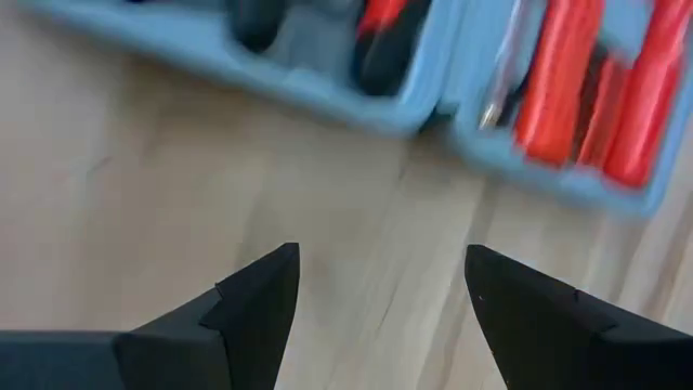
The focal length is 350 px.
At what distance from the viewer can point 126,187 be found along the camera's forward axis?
9.8 centimetres

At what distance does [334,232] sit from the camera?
0.125 metres

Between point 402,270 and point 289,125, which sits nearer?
point 289,125

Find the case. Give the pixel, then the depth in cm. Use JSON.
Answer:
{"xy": [434, 75], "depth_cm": 10.6}

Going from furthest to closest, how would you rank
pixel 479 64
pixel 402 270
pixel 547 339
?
pixel 402 270 → pixel 479 64 → pixel 547 339

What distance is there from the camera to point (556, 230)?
0.561 ft

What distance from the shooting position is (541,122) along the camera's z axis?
0.413 ft

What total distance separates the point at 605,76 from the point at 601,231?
0.285 ft

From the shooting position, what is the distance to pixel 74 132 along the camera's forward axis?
9.1 centimetres

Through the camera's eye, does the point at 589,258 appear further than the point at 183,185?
Yes

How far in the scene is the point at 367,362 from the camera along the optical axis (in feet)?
0.455

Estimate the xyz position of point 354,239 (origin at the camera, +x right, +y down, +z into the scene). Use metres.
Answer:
(0.002, 0.015, 0.128)

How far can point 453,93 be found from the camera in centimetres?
11.1

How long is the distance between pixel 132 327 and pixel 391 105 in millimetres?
101

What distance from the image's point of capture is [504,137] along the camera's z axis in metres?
0.124

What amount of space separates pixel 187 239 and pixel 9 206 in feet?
0.141

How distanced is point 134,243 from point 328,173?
0.062 m

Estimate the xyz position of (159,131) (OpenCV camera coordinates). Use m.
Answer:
(-0.054, -0.019, 0.099)
